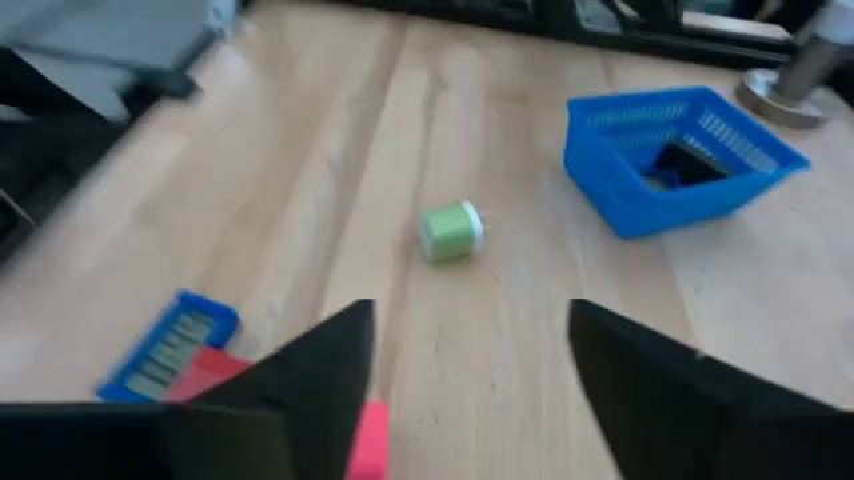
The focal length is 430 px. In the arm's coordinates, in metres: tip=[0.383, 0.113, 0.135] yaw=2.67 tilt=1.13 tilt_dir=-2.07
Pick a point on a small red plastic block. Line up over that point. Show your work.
Small red plastic block: pixel (368, 455)
Where the gripper would land: (431, 474)
Error right in the picture ~ -0.028 m
Error up in the picture ~ -0.003 m
Picture right, in the arm's axes = (cos(yaw), sin(yaw)) = (cos(2.67), sin(2.67)) = (-0.891, 0.454)
Picture up, in the arm's axes = (-sin(yaw), cos(yaw)) = (-0.454, -0.891)
Move = error right * picture right + error up * picture up = -0.028 * (-0.891, 0.454) + (-0.003) * (-0.454, -0.891) = (0.026, -0.010) m
New position = tip + move = (0.383, 0.113) + (0.026, -0.010) = (0.409, 0.103) m
Distance to move = sqrt(0.026**2 + (-0.010)**2) = 0.028 m
Lined up to begin with (within 0.02 m)? 0.028 >= 0.02, so no
